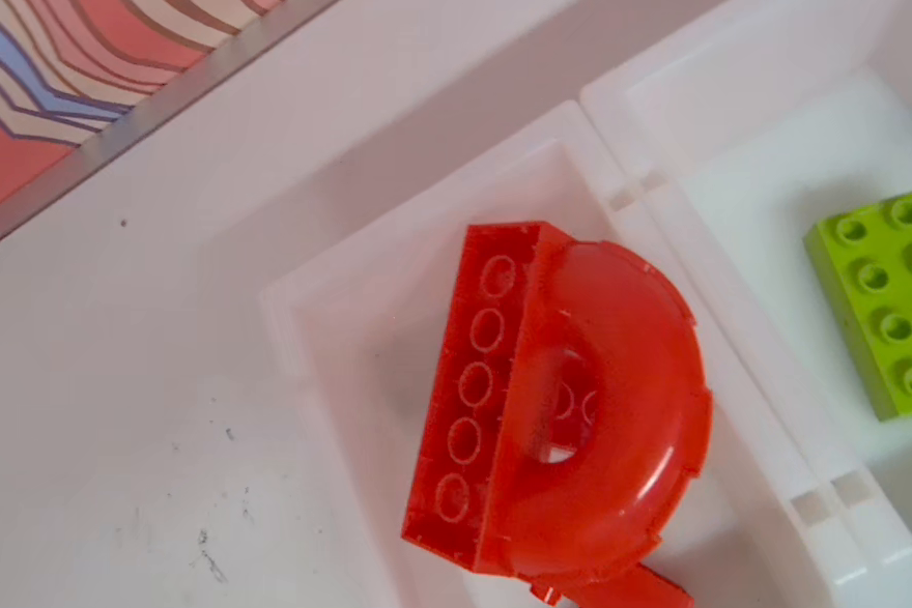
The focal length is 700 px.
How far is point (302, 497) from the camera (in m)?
0.298
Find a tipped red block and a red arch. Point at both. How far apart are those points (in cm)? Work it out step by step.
Tipped red block: at (478, 379), depth: about 21.4 cm
Red arch: at (607, 389), depth: about 18.6 cm
Gap in the image plane: about 3.0 cm
Depth gap = 21.4 - 18.6 = 2.8 cm
Total distance = sqrt(gap in the image plane^2 + depth gap^2) = sqrt(3.0^2 + 2.8^2) = 4.1 cm
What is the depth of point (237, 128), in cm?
36.2
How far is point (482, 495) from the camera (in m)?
0.201
